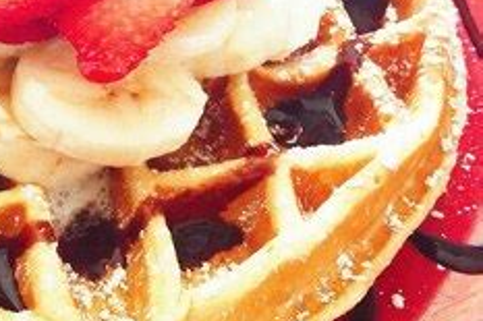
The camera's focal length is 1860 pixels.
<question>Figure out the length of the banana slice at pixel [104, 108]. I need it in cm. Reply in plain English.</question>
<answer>About 3.4cm.</answer>
